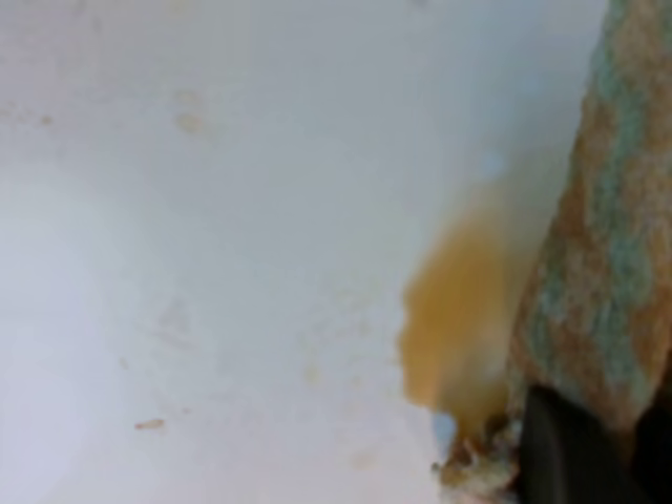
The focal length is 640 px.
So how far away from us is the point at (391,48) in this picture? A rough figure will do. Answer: ~14 cm.
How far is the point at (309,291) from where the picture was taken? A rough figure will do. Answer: ~14 cm.
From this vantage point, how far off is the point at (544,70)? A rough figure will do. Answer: ~13 cm.
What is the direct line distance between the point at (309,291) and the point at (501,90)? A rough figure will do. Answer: ~6 cm.
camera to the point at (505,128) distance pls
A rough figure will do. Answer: ~13 cm.
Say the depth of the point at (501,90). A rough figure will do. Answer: ~13 cm.
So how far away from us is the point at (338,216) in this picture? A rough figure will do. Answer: ~14 cm.
